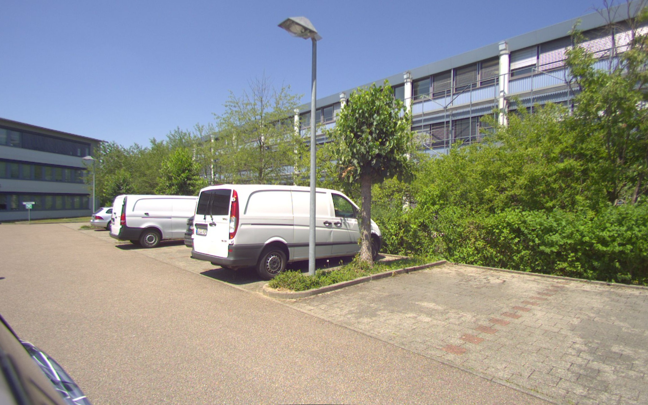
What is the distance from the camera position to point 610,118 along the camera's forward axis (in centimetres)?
687

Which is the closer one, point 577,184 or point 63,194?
point 577,184

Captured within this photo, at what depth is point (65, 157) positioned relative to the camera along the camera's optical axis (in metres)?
40.3

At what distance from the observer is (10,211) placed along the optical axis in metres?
34.3

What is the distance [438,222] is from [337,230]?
314cm

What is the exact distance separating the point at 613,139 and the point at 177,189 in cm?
1513

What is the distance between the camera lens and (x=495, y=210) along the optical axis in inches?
348

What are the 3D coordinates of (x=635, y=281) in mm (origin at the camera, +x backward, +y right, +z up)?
(-6259, 5879, -1443)

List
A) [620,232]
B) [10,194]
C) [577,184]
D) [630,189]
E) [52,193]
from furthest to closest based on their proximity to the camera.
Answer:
[52,193] > [10,194] > [630,189] > [577,184] > [620,232]

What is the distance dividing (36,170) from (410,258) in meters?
45.0

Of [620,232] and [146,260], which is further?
[146,260]

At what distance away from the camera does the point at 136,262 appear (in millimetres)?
9082

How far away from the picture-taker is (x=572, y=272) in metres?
6.85

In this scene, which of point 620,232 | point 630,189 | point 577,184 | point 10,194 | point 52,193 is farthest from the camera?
point 52,193

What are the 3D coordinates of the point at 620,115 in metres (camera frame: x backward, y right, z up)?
(-6.75, 6.06, 1.66)

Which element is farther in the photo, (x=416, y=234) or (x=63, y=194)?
(x=63, y=194)

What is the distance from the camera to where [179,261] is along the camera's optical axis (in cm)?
921

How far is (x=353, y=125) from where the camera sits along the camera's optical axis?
6905 mm

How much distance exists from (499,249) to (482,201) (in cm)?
179

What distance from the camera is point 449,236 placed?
29.3 ft

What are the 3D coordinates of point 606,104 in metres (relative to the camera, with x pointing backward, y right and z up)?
(-7.66, 6.54, 2.15)

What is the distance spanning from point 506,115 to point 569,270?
422 cm

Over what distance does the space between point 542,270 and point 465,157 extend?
11.5 feet
